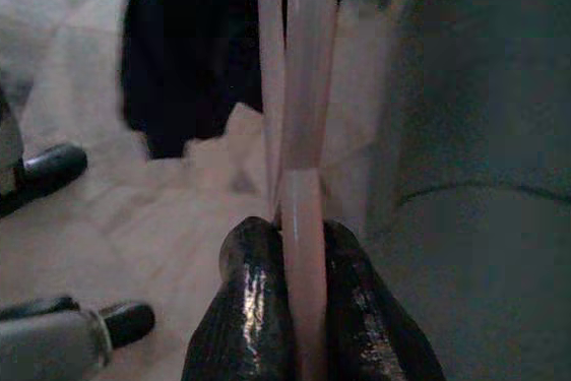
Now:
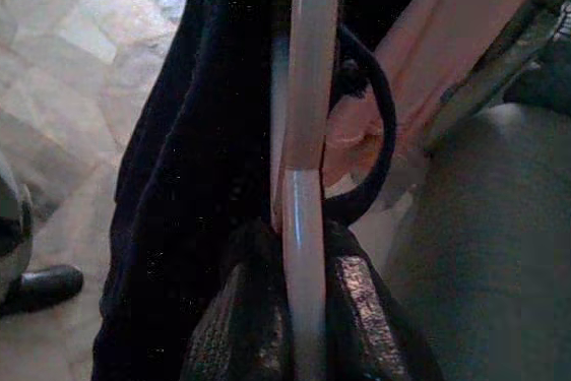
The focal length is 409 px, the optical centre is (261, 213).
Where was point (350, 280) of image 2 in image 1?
on the gripper
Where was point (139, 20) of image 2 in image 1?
out of view
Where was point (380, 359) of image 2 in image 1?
on the gripper
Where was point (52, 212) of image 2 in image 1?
[28, 93]
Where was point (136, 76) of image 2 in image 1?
out of view
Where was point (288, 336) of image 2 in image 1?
on the gripper
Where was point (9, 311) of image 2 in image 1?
[26, 198]
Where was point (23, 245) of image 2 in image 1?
[6, 122]
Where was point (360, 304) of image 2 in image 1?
on the gripper
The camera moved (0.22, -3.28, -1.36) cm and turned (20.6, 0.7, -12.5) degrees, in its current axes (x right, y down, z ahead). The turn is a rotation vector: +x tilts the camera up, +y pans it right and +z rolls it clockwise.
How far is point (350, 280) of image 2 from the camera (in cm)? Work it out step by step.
Match in image 1: it moves with the camera, so can't triangulate
Depth by eye ≈ 6.7 cm
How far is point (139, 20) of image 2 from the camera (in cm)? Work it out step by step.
Match in image 1: out of view, so can't triangulate
Depth by eye ≈ 111.6 cm
